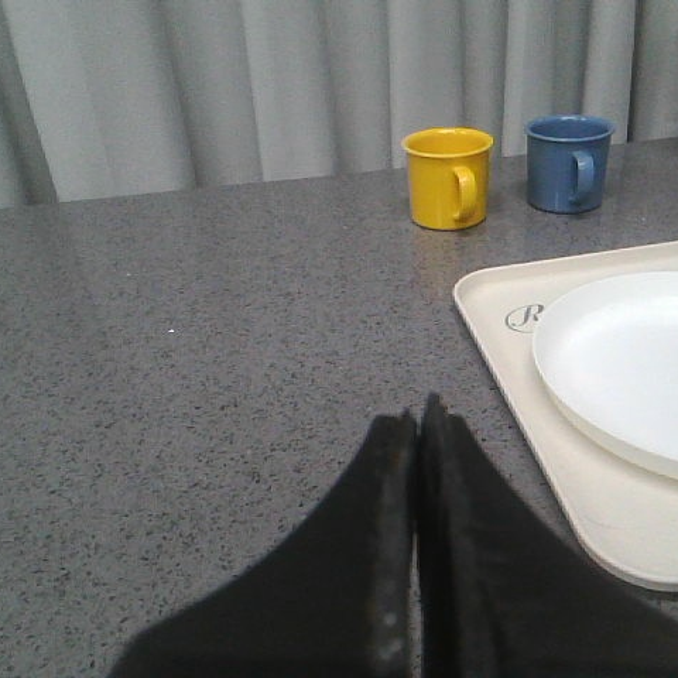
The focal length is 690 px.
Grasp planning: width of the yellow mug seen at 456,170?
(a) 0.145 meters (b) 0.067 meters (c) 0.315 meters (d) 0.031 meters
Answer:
b
